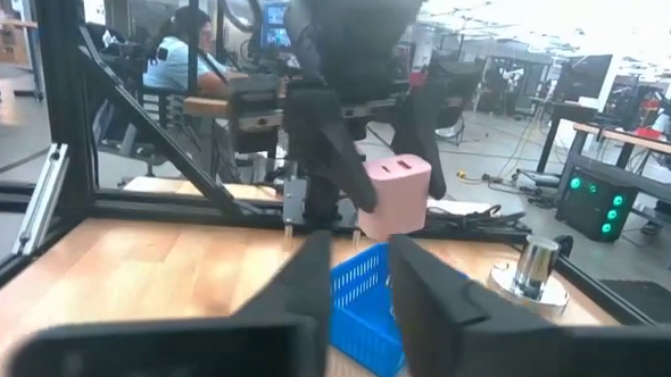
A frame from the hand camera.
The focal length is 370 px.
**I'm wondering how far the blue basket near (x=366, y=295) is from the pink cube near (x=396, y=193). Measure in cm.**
25cm

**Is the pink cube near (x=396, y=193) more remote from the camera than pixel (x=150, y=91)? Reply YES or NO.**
NO

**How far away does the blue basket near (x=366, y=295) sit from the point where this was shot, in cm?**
44cm

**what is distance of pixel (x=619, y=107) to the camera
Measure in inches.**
141in

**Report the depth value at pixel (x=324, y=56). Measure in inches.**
10in

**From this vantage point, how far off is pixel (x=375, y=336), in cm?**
31cm

